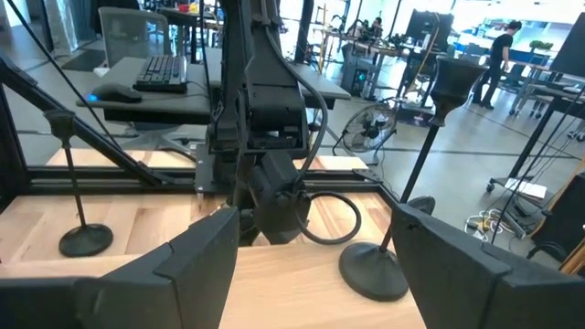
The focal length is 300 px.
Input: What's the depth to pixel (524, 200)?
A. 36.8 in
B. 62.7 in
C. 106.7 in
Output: C.
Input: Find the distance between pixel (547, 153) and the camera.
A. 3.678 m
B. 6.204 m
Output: A.
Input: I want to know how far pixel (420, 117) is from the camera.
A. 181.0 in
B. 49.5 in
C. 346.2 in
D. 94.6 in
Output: A.
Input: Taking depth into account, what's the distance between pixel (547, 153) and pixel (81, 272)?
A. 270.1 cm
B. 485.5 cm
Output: B.
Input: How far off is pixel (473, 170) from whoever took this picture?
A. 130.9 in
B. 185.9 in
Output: A.
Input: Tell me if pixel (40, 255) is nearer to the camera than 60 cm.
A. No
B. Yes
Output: B.
